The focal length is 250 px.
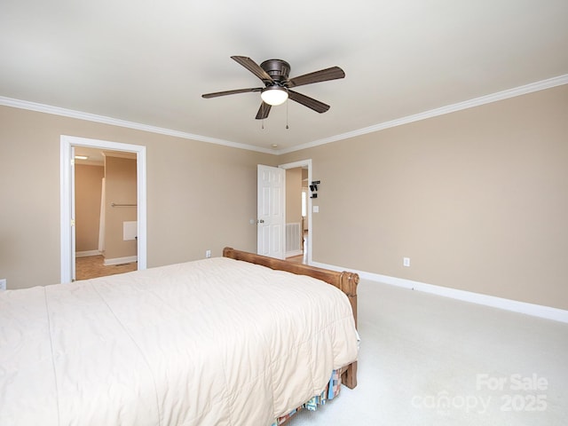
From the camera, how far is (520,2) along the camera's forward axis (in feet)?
5.34

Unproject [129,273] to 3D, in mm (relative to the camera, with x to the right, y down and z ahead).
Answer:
(-1311, 515, 2090)

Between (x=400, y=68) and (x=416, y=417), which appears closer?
(x=416, y=417)

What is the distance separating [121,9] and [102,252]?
20.9 ft

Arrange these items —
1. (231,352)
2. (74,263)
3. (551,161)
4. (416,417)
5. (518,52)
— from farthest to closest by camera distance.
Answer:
(74,263)
(551,161)
(518,52)
(416,417)
(231,352)

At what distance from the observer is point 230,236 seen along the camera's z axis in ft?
16.1

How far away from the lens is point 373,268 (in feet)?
13.5

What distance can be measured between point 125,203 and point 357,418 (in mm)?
6120

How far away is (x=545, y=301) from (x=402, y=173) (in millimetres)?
2167

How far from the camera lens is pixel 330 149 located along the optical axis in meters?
4.72

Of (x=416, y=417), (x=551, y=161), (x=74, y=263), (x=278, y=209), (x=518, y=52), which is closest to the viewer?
(x=416, y=417)

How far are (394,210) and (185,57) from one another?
338 centimetres

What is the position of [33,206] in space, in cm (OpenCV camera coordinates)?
(-315, -8, 310)

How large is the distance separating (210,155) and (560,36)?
4477 mm

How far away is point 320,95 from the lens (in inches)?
114

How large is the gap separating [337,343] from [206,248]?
358cm

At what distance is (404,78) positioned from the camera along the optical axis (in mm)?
2553

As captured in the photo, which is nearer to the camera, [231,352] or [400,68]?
[231,352]

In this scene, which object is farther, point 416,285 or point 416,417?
point 416,285

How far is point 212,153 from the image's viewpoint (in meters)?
4.67

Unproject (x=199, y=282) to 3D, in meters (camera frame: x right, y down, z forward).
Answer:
(-0.61, 0.51, 1.79)

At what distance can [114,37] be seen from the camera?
6.38ft

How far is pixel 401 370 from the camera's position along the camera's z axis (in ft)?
5.99
